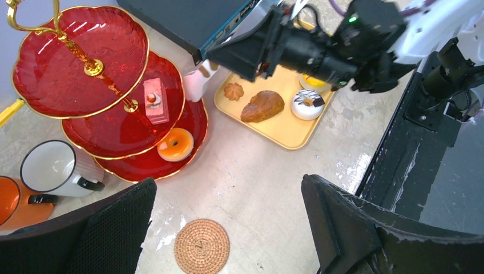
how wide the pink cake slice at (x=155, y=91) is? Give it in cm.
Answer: roughly 3 centimetres
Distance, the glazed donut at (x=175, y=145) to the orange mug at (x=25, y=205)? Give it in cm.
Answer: roughly 25 centimetres
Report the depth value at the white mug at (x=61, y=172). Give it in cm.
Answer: roughly 41 centimetres
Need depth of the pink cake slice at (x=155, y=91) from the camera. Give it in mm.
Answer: roughly 381 millimetres
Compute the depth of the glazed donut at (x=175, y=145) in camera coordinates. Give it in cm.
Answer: roughly 47 centimetres
